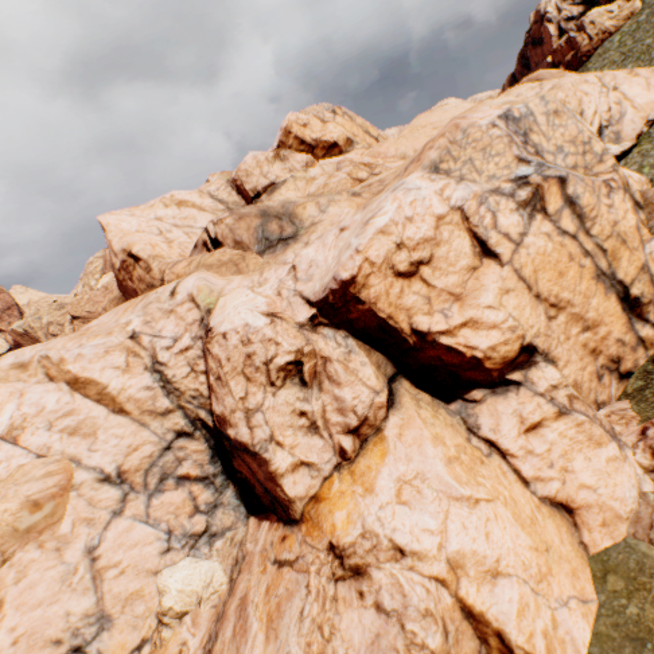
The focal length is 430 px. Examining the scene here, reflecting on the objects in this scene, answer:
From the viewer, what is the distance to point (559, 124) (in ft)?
78.1

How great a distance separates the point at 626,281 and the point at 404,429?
45.3ft

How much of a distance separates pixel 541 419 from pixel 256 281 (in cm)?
1696

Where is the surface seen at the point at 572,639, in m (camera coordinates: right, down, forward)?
(8.23, 10.50, 13.75)

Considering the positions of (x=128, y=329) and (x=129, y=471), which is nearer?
(x=129, y=471)

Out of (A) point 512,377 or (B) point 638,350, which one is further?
(B) point 638,350

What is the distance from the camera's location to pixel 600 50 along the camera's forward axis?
6522 centimetres

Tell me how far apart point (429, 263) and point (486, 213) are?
3.56 m

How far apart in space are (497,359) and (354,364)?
620cm

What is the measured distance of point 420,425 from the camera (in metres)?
19.1

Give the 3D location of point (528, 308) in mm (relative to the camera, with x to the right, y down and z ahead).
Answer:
(8884, -747, 19288)

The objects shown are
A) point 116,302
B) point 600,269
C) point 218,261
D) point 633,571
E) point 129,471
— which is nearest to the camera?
point 633,571

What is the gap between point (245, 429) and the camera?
2013cm

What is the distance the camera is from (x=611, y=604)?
47.2ft

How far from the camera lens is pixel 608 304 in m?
21.7

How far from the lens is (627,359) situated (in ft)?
73.6

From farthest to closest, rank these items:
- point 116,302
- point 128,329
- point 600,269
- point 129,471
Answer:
1. point 116,302
2. point 128,329
3. point 129,471
4. point 600,269

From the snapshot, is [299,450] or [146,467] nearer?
[299,450]

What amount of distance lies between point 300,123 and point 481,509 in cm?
3983

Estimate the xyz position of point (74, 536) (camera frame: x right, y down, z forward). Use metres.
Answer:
(-13.30, 11.04, 21.70)

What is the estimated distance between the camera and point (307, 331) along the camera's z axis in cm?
2097

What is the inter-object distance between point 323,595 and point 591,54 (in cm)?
8189

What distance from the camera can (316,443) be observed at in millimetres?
19376
